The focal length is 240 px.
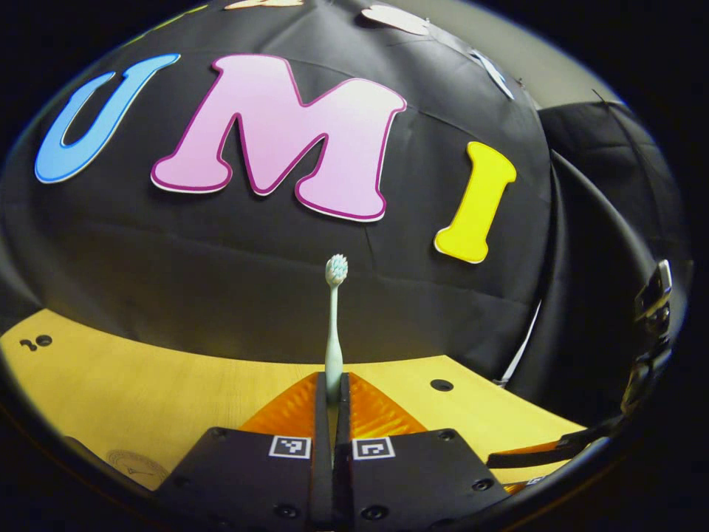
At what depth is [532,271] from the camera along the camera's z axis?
0.60m

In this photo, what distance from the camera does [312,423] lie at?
0.261 feet

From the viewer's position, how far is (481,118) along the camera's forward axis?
0.42 meters

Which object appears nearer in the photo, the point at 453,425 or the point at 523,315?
the point at 453,425

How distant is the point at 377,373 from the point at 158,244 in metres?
0.48

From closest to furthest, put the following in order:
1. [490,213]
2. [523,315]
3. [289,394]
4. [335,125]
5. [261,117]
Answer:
[289,394] < [261,117] < [335,125] < [490,213] < [523,315]

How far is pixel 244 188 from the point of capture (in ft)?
0.94

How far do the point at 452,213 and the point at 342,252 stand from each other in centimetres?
24.5

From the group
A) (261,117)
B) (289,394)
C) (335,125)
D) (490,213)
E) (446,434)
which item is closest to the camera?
(446,434)

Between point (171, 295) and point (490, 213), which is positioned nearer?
point (171, 295)

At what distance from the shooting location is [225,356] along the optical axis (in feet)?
1.18

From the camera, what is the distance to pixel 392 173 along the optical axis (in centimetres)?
36.8

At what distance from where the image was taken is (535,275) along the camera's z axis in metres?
0.62

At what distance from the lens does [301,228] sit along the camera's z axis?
1.114ft

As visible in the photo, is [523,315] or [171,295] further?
[523,315]

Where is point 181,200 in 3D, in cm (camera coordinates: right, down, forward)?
(-23.8, -10.6, 25.3)

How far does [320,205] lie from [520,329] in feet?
2.49

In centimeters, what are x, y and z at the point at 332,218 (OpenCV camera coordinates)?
(-3.2, -8.3, 35.3)

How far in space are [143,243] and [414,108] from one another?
0.54 m

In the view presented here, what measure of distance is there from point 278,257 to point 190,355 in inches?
10.76

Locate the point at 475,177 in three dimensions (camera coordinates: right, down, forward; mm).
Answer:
(267, -217, 433)

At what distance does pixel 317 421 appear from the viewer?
0.267 feet
